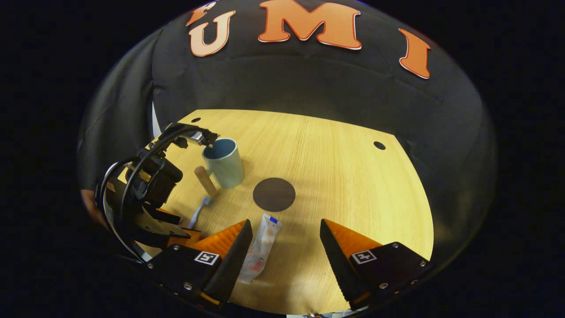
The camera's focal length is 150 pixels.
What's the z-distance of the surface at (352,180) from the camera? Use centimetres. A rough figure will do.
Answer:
34
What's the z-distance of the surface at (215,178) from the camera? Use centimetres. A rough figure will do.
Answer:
29
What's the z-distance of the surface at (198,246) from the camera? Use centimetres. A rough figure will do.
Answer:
8
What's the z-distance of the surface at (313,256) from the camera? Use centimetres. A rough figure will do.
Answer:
20
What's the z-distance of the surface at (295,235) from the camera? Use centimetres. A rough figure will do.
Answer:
23
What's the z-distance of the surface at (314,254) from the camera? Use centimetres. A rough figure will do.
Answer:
20
